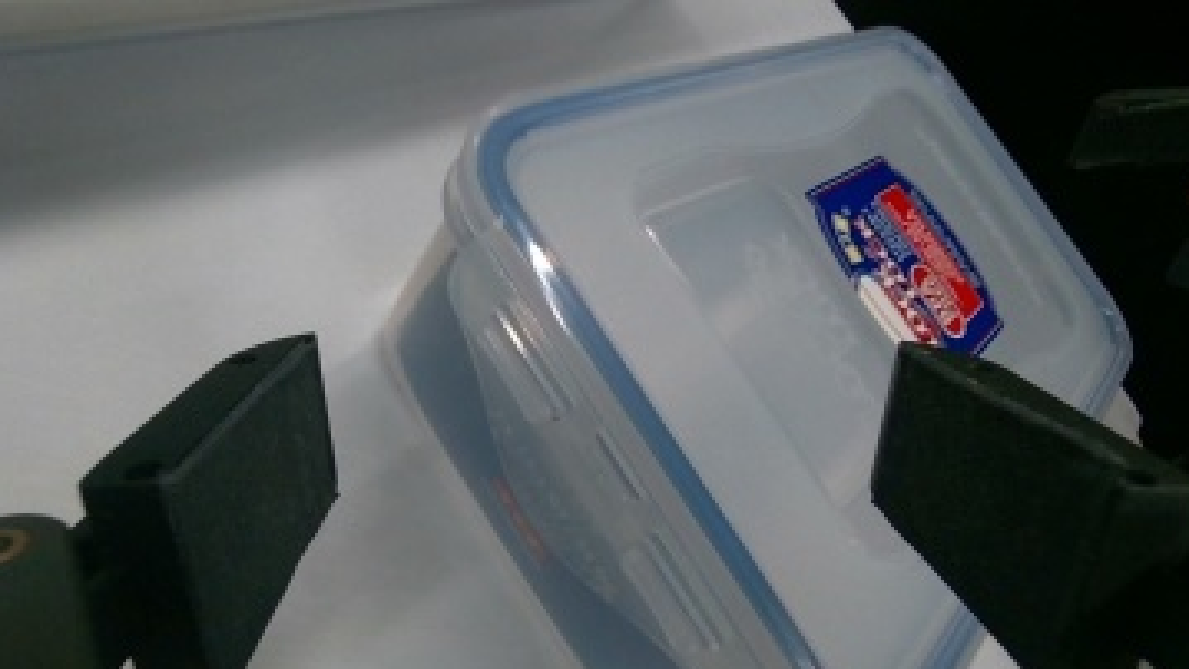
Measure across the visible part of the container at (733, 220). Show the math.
Real size ~ 12.3 cm
Edge pixels: (569, 94), (970, 654)
Size in the image = sqrt((970 - 569)**2 + (654 - 94)**2) = 689 px
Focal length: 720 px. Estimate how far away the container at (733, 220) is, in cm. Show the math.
Depth = focal length * real size / size in the image = 720 * 12.3 / 689 = 12.9 cm
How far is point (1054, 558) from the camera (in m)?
0.075
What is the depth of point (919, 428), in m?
0.094
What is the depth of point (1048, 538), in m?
0.075
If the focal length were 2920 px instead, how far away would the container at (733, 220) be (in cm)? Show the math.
Depth = focal length * real size / size in the image = 2920 * 12.3 / 689 = 52.1 cm
